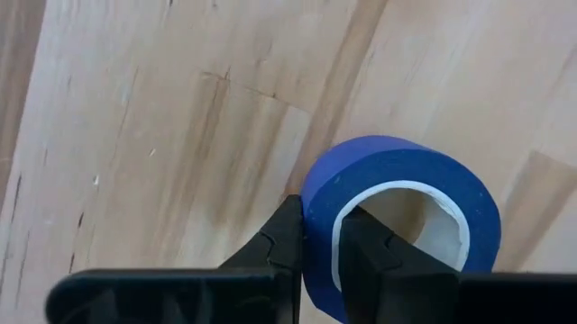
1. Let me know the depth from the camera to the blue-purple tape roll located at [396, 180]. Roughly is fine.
0.08 m
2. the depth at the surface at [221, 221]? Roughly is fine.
0.11 m
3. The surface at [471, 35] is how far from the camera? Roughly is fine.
0.11 m
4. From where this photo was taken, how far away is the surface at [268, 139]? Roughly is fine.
0.11 m
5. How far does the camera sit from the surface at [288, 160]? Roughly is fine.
0.11 m
